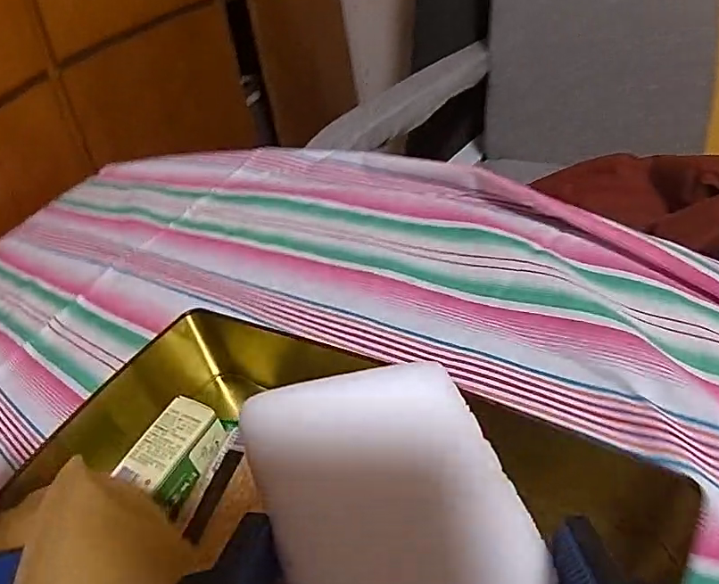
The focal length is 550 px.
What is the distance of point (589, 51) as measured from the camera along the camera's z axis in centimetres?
75.4

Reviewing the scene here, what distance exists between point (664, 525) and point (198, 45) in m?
1.075

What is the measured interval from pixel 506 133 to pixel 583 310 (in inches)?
26.92

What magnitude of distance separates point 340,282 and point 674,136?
643mm

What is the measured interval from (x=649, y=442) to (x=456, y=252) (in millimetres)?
193

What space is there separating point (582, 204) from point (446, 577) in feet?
1.729

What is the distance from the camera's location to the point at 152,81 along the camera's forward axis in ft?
2.987

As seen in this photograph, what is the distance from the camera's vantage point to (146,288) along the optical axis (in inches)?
16.93

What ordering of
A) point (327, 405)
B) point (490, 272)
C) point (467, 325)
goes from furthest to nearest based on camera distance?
point (490, 272), point (467, 325), point (327, 405)

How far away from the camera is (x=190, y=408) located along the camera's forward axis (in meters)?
0.267

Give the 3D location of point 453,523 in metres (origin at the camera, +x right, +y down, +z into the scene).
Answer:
(0.020, 0.050, 0.110)

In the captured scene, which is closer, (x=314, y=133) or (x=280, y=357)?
(x=280, y=357)

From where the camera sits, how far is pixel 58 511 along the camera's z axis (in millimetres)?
144

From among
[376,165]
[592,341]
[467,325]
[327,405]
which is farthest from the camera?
[376,165]

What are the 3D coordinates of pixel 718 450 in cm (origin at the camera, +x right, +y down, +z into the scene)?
(16.9, 7.0, 21.1)

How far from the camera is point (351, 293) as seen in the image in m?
0.366

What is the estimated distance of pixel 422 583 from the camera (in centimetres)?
9.9

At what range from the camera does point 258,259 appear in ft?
1.402

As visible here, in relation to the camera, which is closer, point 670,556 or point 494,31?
point 670,556

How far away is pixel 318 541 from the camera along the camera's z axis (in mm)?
108

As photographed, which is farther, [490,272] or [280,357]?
[490,272]

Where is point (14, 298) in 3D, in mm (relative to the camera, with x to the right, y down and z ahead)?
(-357, -8, 489)

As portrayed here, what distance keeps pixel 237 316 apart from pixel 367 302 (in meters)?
0.090
